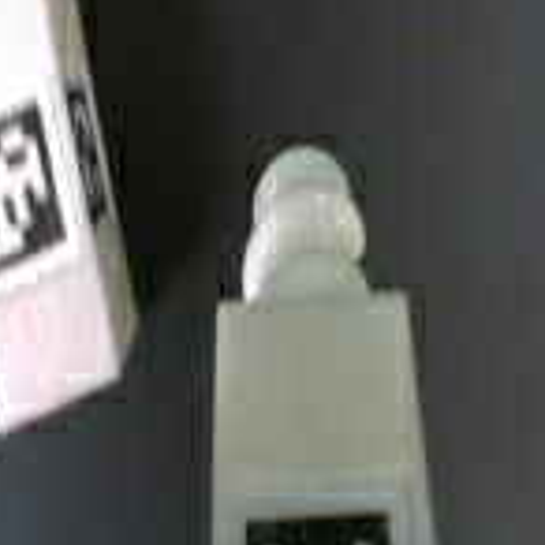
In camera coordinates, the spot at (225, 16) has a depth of 17 centimeters.
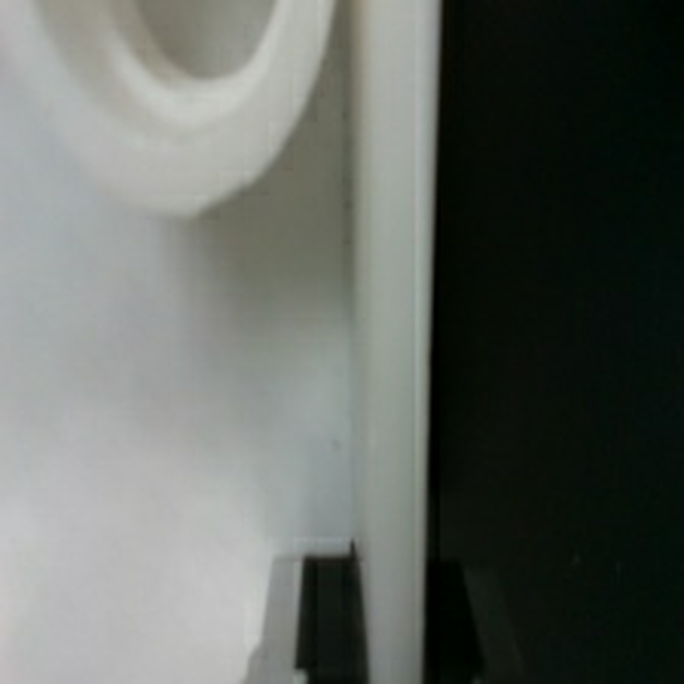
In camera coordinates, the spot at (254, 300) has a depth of 7 centimeters.
